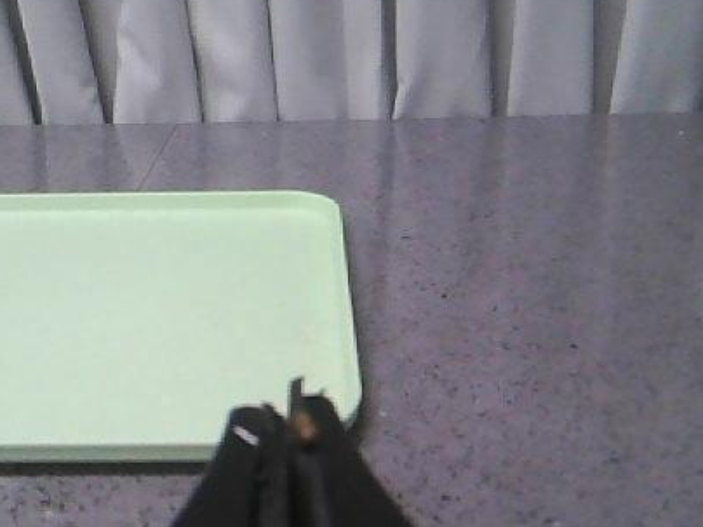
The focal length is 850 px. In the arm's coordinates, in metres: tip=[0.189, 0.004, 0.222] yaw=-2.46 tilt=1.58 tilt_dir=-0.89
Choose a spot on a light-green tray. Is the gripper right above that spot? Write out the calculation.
Light-green tray: pixel (77, 324)
Where the gripper would land: below the picture
Gap right in the picture ~ -0.101 m
Gap up in the picture ~ 0.265 m
Picture right, in the arm's axes = (cos(yaw), sin(yaw)) = (cos(-2.46), sin(-2.46)) = (-0.777, -0.630)
Picture up, in the arm's axes = (-sin(yaw), cos(yaw)) = (0.630, -0.777)
Move = gap right * picture right + gap up * picture up = -0.101 * (-0.777, -0.630) + 0.265 * (0.630, -0.777) = (0.245, -0.142) m
New position = tip + move = (0.189, 0.004) + (0.245, -0.142) = (0.434, -0.138) m
Length of the move = sqrt(0.245**2 + (-0.142)**2) = 0.283 m
Lined up (within 0.02 m)? 0.283 >= 0.02, so no
